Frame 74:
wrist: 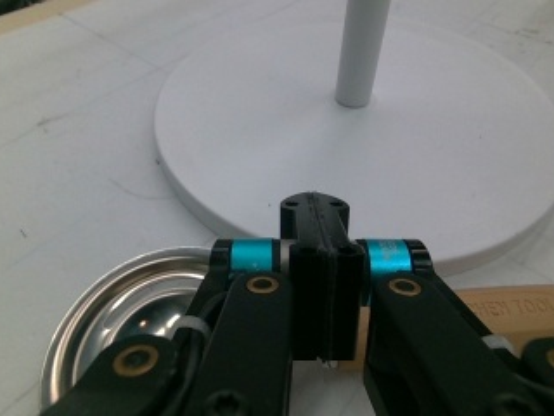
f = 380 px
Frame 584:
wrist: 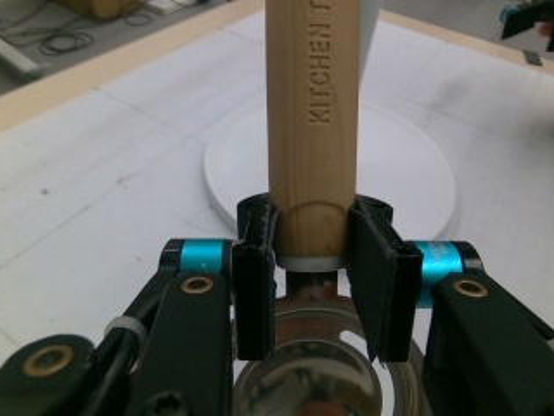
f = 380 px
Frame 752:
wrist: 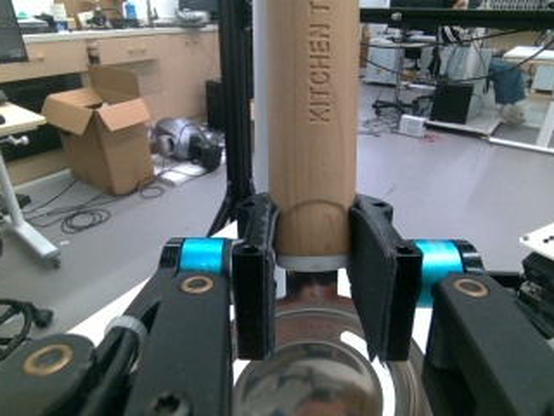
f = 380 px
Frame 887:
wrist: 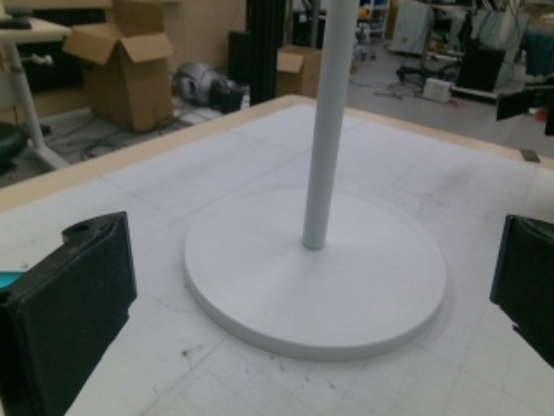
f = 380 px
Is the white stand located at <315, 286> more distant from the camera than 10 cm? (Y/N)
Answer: Y
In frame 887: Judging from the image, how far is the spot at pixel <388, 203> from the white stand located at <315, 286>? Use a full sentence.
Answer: Measured point to point, the spot at pixel <388, 203> and the white stand located at <315, 286> are 14.7 cm apart.
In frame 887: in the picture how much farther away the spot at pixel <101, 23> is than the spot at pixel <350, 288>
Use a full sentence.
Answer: How much farther the spot at pixel <101, 23> is than the spot at pixel <350, 288> from the camera: 212.1 cm.
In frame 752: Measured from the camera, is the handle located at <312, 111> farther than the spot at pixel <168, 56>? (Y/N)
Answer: N
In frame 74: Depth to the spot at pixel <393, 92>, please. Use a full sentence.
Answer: Looking through the camera, the spot at pixel <393, 92> is about 20.5 cm away.
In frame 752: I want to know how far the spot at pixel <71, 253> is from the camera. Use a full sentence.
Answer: Looking through the camera, the spot at pixel <71, 253> is about 167.6 cm away.
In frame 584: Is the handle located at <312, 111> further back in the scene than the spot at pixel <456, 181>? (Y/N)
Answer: N
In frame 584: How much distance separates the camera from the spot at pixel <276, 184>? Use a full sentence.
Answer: Measured from the camera, the spot at pixel <276, 184> is 9.8 cm away.
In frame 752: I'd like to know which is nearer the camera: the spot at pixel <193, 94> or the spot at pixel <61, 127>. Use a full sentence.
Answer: Between the spot at pixel <193, 94> and the spot at pixel <61, 127>, the one closer to the camera is the spot at pixel <61, 127>.
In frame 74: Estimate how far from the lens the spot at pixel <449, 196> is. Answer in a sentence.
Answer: The distance from the camera to the spot at pixel <449, 196> comes out to 15.5 cm.
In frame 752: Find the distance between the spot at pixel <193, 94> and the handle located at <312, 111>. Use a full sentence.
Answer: Taking depth into account, the spot at pixel <193, 94> and the handle located at <312, 111> are 327.1 cm apart.
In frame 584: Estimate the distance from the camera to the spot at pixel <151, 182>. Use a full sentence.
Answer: The estimated depth of the spot at pixel <151, 182> from the camera is 29.8 cm.
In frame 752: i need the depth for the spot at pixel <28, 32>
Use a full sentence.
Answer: The range from the camera to the spot at pixel <28, 32> is 222.9 cm.
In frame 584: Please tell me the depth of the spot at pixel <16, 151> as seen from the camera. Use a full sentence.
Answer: Looking through the camera, the spot at pixel <16, 151> is about 31.0 cm away.
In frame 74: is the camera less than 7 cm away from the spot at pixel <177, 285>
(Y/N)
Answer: N
